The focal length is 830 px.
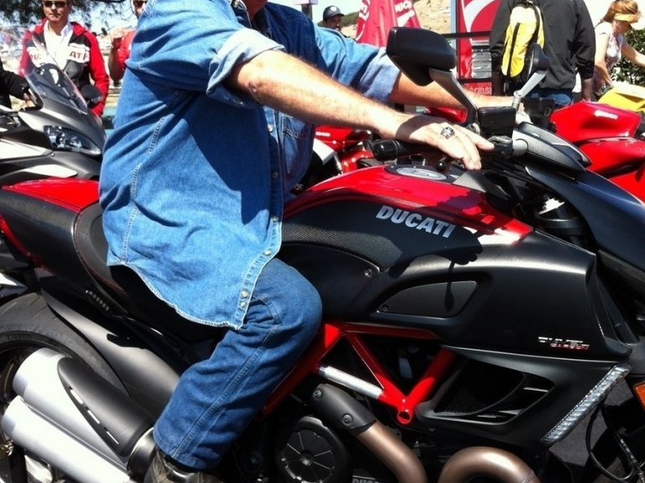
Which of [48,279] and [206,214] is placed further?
[48,279]

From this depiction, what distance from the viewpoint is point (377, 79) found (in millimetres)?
2677

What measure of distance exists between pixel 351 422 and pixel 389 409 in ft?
0.39

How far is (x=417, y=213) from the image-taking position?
209 cm

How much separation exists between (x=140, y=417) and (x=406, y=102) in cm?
128

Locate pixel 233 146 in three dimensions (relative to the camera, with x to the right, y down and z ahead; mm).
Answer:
(-231, -248, 2187)

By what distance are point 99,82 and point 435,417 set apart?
244 inches

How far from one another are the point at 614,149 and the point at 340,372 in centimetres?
336

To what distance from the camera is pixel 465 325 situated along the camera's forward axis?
78.5 inches

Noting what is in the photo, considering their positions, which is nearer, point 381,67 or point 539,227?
point 539,227

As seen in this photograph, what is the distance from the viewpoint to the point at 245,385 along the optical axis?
215 cm

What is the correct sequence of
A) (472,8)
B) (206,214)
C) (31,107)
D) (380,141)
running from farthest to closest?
(472,8)
(31,107)
(206,214)
(380,141)

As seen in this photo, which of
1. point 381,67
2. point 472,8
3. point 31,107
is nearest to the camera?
point 381,67

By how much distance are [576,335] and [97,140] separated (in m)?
3.61

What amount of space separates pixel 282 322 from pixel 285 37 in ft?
3.18

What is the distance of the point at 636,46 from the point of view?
11222mm

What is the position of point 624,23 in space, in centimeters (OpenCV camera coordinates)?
(285, -207, 771)

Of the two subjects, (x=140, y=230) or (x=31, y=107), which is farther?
(x=31, y=107)

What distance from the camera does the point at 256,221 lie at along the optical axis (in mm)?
2197

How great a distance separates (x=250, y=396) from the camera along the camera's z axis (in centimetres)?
217

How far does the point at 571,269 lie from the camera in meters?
1.93

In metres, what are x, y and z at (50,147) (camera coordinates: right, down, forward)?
(-1.50, -0.52, 4.70)

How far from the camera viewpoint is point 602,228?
1993 mm
